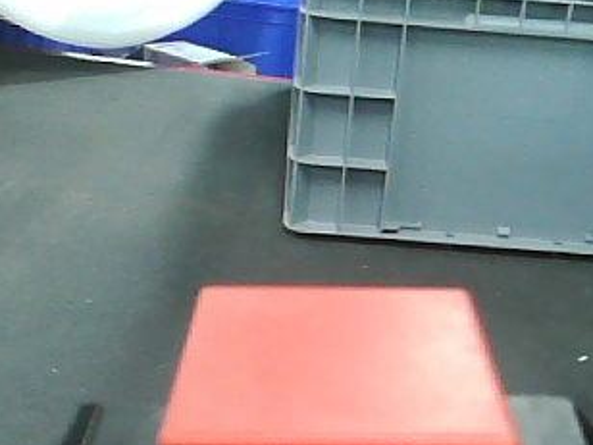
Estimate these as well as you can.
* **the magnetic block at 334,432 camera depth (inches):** 3.4
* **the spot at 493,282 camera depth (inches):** 31.3
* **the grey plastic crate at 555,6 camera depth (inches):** 30.6
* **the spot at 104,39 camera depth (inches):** 52.0
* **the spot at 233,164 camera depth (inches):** 40.4
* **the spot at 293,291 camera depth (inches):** 4.5
